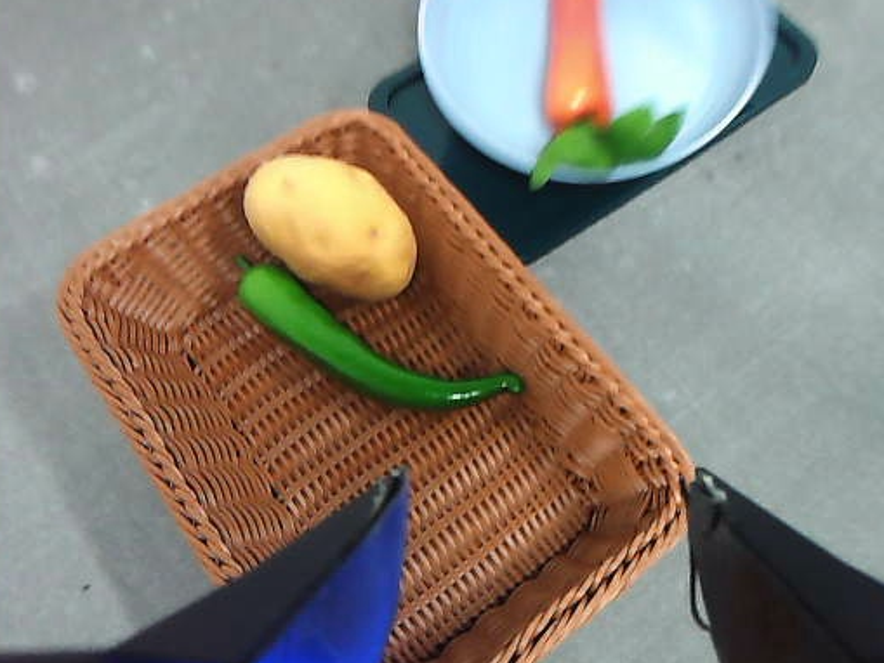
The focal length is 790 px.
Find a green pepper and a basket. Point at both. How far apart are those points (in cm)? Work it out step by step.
Green pepper: at (355, 356), depth ≈ 40.1 cm
Basket: at (146, 424), depth ≈ 36.2 cm
Offset in the image plane ≈ 9.0 cm
Depth offset = 40.1 − 36.2 = 3.9 cm
Total distance = √(offset in the image plane² + depth offset²) = √(9.0² + 3.9²) = 9.8 cm
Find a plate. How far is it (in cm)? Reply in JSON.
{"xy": [487, 25], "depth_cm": 53.3}
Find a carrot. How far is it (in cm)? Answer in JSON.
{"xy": [575, 33], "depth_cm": 50.7}
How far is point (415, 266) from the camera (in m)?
0.449
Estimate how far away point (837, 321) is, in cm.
45.2
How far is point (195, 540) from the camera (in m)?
0.341
